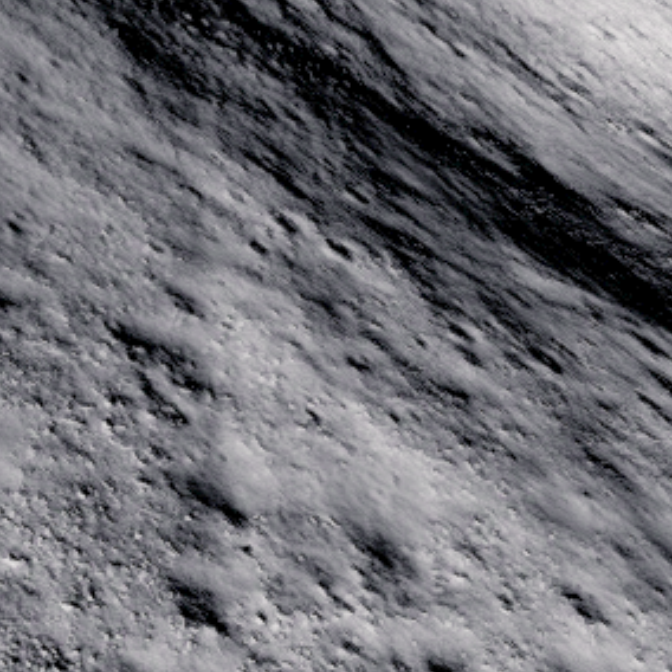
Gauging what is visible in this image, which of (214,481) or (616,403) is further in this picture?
(616,403)

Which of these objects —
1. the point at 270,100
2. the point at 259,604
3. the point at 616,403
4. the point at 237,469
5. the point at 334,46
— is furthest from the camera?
the point at 334,46

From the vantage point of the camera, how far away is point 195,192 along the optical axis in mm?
11751

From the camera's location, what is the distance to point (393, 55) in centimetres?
2317

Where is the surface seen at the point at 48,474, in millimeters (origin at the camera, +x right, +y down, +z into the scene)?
(-2538, 1256, 7044)

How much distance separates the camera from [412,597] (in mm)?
7320

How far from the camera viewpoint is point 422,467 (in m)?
8.75

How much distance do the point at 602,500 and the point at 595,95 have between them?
2608cm

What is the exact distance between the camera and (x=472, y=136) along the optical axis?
20.4 meters

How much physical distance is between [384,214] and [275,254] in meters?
3.21

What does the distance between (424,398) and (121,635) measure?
4.92 m

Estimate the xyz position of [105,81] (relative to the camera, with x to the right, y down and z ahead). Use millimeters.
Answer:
(-3703, -4152, 13138)

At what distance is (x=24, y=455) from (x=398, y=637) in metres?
3.79

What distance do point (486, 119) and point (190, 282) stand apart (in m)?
15.0

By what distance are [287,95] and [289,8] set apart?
6583mm

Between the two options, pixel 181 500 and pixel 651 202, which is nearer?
pixel 181 500

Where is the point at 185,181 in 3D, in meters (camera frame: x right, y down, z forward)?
(-2.20, -2.32, 11.90)

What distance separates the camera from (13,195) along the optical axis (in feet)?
32.4

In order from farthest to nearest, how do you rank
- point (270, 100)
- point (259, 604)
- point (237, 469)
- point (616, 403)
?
point (270, 100) → point (616, 403) → point (237, 469) → point (259, 604)

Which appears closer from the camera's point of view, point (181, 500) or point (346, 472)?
point (181, 500)

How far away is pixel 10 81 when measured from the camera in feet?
38.8

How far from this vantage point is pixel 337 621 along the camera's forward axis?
22.6 feet

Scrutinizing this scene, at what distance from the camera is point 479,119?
71.9 ft
